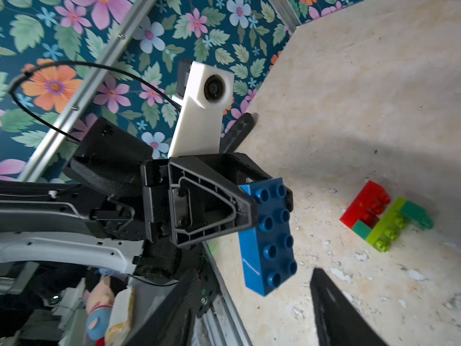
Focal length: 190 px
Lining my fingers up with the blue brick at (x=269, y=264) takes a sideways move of 1.2 cm to the right.
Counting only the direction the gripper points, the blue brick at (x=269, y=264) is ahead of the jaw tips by 1.5 cm.
